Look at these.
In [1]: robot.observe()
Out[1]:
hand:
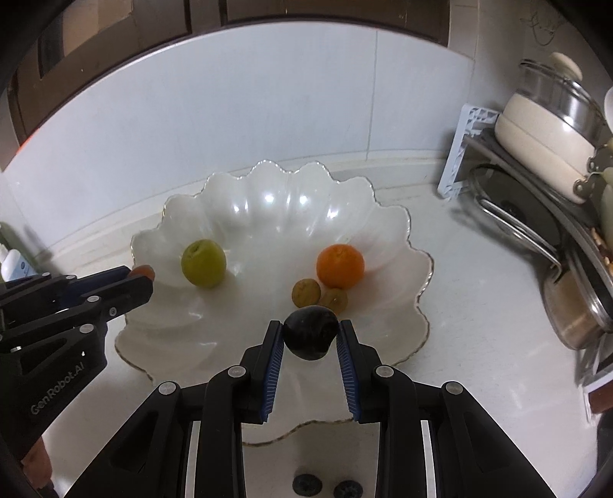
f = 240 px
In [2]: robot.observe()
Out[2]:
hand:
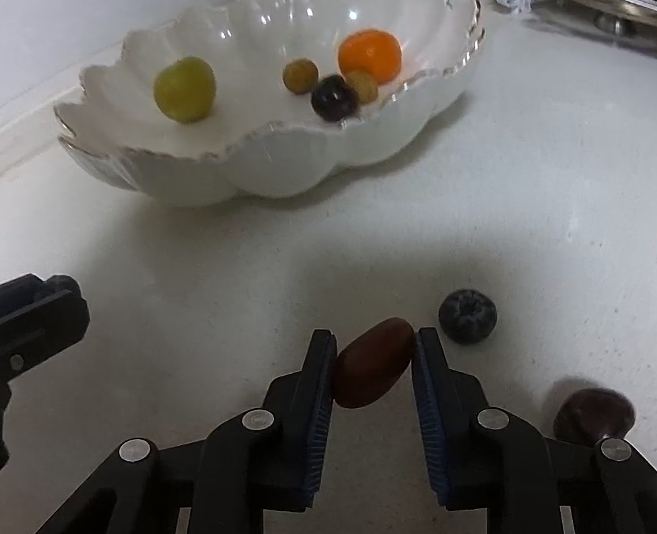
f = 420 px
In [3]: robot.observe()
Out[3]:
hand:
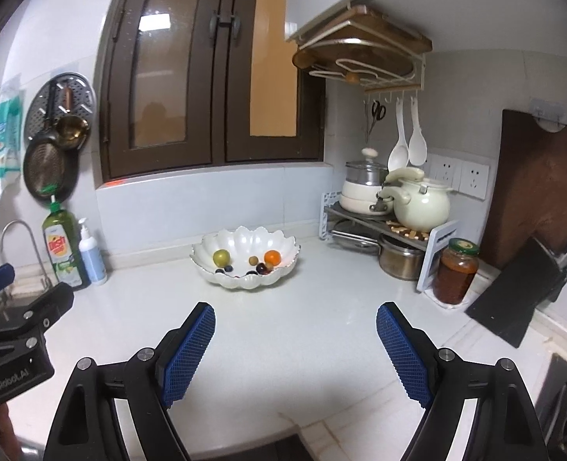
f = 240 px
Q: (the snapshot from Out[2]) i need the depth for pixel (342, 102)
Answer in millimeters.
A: 236
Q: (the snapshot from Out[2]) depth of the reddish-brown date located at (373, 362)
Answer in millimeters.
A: 112
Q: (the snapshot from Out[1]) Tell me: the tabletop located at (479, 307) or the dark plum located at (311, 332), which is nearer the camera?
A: dark plum
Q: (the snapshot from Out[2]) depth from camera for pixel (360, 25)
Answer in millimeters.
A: 304
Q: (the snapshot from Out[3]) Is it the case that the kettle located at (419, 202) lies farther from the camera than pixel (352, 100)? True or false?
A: false
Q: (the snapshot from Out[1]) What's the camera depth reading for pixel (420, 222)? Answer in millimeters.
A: 305
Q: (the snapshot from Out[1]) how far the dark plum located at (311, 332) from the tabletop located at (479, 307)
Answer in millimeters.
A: 225
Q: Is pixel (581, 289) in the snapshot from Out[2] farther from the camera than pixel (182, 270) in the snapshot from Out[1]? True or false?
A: false
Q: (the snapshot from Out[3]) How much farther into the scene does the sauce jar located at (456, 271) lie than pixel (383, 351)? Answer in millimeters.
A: 66
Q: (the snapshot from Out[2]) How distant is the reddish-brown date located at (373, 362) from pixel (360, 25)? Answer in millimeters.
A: 297
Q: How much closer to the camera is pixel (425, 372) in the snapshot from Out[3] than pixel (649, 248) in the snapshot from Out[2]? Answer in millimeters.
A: 100
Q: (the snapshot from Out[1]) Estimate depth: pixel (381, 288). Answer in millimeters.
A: 206
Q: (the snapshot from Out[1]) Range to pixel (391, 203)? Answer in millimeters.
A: 331
